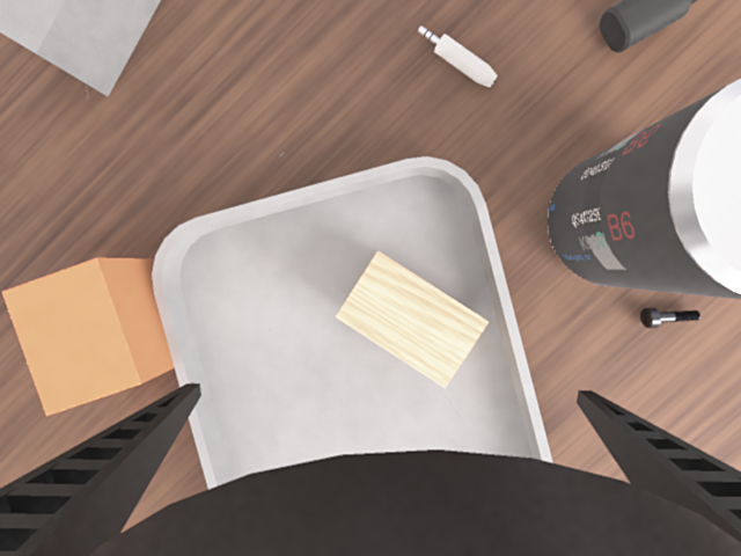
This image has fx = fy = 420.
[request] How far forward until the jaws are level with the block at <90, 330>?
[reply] 7.6 centimeters
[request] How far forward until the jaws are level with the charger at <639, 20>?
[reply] 14.0 centimeters
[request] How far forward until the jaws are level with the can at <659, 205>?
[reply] 3.6 centimeters
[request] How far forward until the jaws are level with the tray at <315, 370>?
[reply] 11.4 centimeters
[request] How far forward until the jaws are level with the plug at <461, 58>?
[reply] 14.8 centimeters
